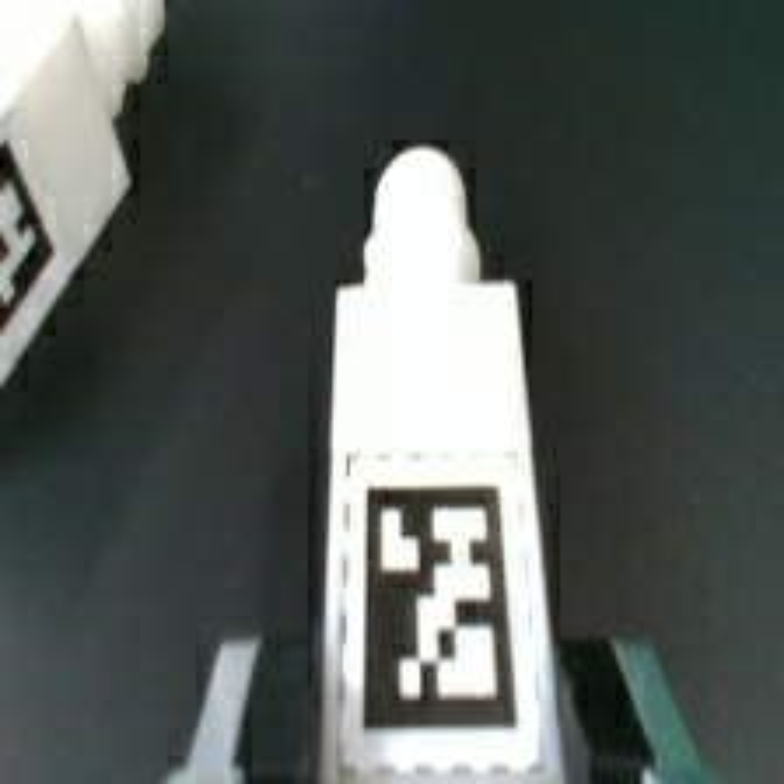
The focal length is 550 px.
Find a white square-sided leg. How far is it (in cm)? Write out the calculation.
Location: (439, 386)
Edges: (330, 465), (530, 465)
Size in pixels = 530 - 330 = 200 px
Actual size ~ 2.7 cm
Depth = focal length * actual size / size in pixels = 550 * 2.7 / 200 = 7.4 cm
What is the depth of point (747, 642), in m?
0.105
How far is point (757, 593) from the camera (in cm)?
10.8
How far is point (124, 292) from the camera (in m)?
0.135
